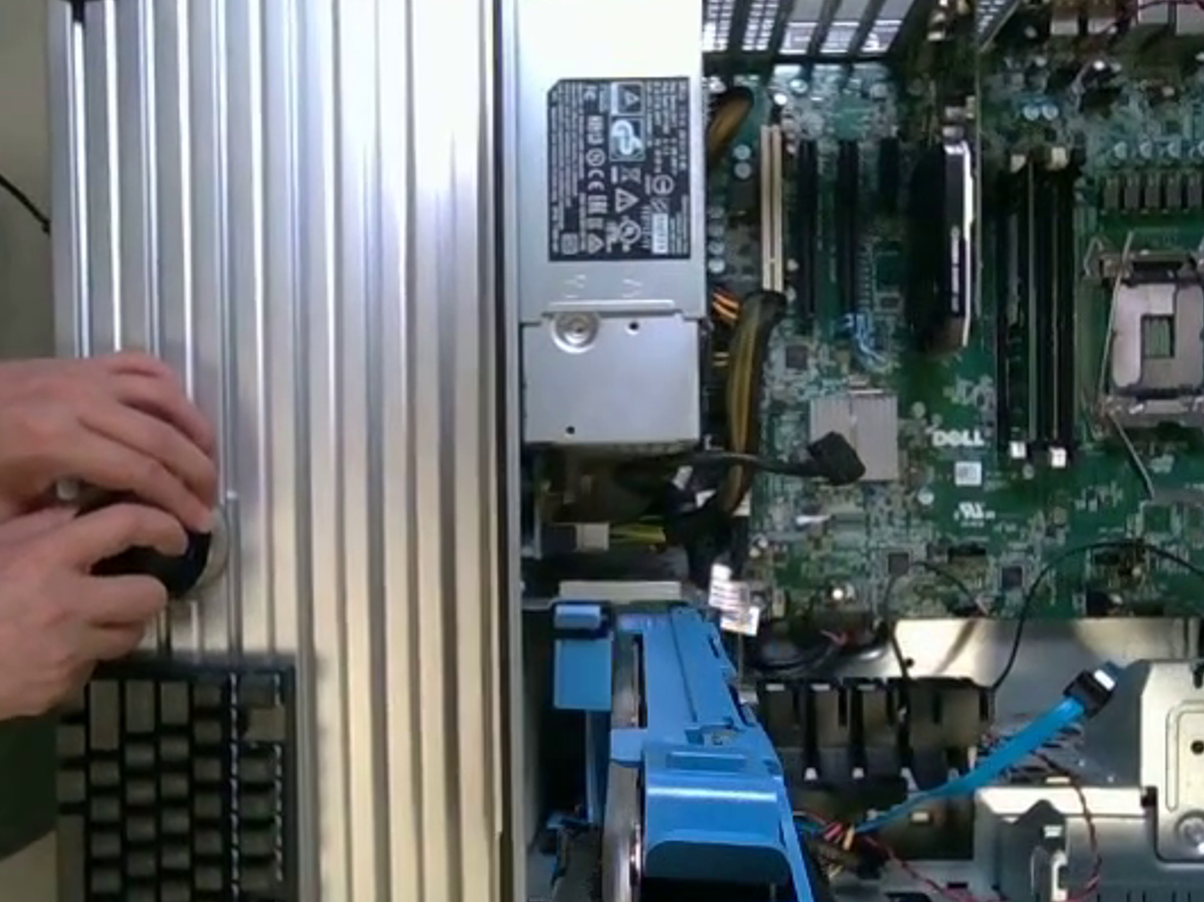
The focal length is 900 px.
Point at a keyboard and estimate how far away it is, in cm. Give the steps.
Position in the image: (166, 844)
Opposite edges: (62, 857), (292, 851)
Size in the image = sqrt((292 - 62)^2 + (857 - 851)^2) = 230 px
Real size: about 12.0 cm
Depth = focal length * real size / size in the image = 900 * 12.0 / 230 = 47.0 cm
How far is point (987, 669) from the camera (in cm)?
47.9
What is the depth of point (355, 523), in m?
0.494
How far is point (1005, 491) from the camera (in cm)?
46.0
